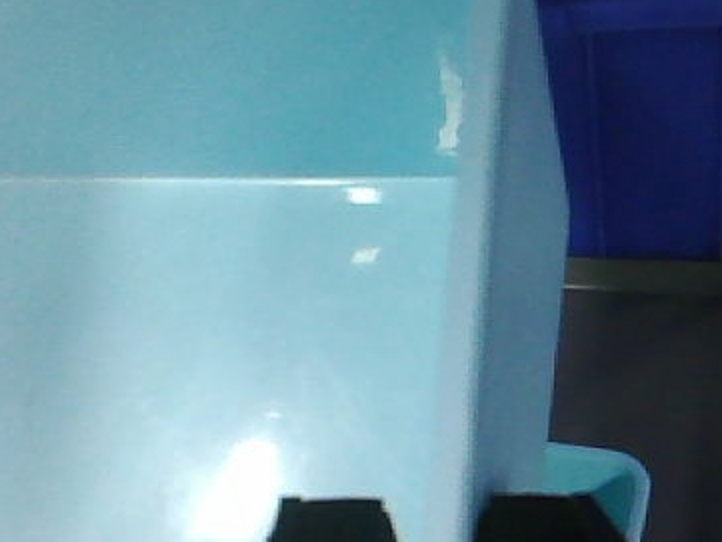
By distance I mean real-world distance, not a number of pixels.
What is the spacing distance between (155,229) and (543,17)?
0.305 meters

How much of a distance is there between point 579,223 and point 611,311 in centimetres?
5.9

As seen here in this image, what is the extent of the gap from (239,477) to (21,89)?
0.385 ft

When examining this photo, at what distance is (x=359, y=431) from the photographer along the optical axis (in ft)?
0.760

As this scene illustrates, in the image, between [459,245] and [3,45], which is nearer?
[459,245]

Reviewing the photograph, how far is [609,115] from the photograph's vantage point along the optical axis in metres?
0.525

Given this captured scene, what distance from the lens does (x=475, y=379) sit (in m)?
0.124

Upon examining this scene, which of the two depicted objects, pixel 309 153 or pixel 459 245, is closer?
pixel 459 245

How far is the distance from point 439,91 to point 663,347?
31.8 centimetres

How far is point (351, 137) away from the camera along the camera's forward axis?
0.254 metres

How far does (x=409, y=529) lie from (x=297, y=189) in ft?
0.307

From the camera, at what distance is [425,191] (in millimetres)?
259

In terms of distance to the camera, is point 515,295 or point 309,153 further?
point 309,153

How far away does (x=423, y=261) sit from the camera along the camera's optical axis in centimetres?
24.9

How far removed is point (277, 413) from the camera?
23.6 centimetres

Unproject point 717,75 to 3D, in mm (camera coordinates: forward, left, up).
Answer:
(496, -182, 101)

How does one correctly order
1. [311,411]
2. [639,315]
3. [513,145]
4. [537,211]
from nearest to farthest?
[513,145]
[537,211]
[311,411]
[639,315]

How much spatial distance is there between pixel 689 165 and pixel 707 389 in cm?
12.6

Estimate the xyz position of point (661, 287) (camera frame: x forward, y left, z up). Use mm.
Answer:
(544, -169, -9)

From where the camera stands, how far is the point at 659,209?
1.805ft

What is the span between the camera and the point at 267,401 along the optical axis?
9.32 inches

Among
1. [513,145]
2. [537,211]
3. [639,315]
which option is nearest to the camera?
[513,145]

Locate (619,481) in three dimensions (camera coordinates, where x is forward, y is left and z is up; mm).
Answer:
(402, -107, -88)
